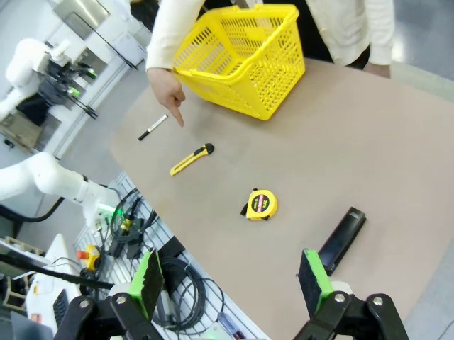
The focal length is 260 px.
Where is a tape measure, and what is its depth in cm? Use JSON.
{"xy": [260, 203], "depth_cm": 50.2}
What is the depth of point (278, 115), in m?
0.610
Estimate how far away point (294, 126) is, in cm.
57.1
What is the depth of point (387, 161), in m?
0.421
